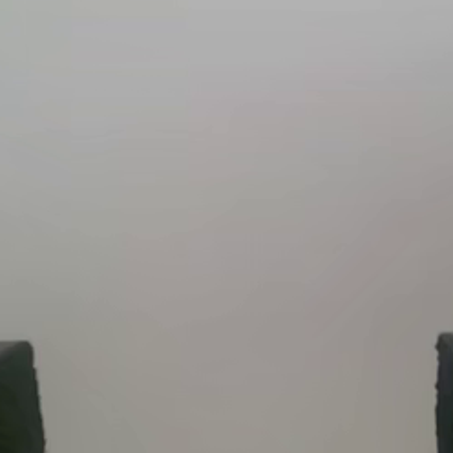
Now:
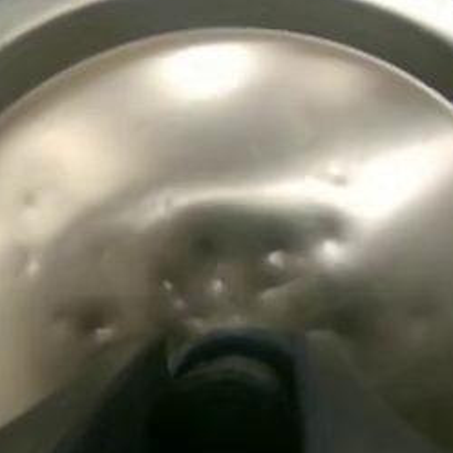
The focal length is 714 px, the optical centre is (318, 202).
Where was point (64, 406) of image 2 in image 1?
on the gripper
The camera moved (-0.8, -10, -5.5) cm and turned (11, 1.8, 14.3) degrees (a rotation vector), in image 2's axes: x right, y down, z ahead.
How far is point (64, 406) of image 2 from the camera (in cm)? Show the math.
Same point in image 1: it moves with the camera, so can't triangulate
Depth by eye ≈ 9.4 cm
